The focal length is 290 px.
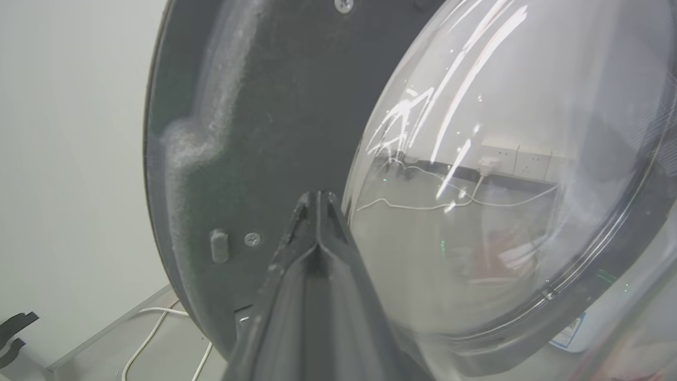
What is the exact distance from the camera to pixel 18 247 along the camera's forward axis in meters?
0.524

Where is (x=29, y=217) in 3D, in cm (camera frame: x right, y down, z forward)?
(-62.6, 5.7, 52.9)

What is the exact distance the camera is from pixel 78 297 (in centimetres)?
62.8

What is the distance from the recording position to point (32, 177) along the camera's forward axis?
527 millimetres

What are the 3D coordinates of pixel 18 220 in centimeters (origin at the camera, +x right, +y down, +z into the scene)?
(-65.2, 6.2, 52.7)

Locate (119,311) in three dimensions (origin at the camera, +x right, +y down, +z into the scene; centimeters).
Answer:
(-58.9, 32.7, 73.6)

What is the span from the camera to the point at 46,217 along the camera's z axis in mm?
552

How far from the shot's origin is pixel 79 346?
0.678m

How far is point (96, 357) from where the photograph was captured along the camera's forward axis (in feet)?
2.293

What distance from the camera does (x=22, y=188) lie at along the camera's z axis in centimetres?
52.5

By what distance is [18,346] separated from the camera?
55.3 cm

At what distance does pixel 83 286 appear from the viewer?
0.636 m
